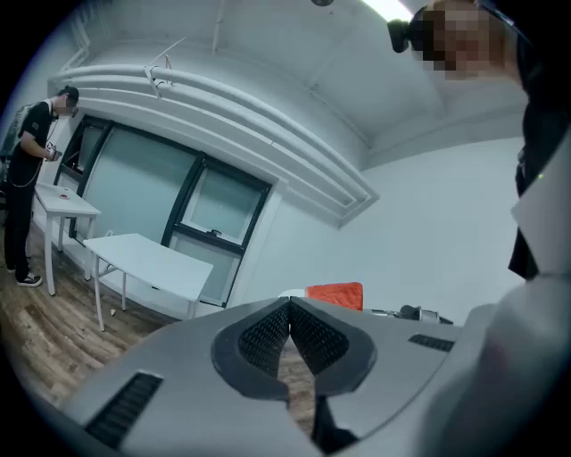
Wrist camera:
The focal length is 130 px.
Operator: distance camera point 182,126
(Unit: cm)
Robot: 96.2 cm.
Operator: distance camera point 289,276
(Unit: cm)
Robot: 150.7 cm.
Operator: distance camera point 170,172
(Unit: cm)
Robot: 119.8 cm.
